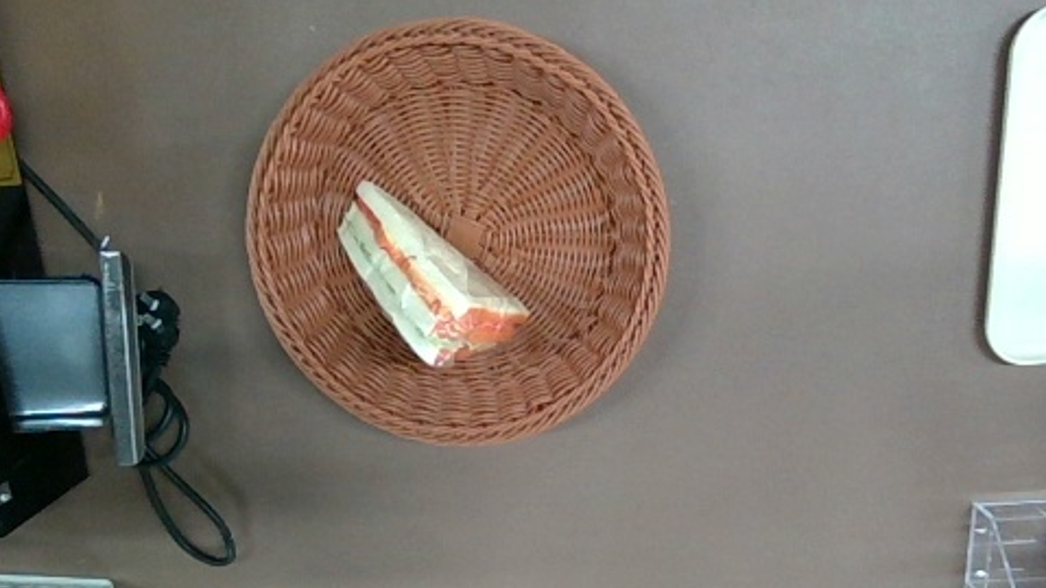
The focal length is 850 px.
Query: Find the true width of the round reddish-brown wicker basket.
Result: Around 292mm
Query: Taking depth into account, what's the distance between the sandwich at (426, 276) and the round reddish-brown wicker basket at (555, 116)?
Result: Around 158mm
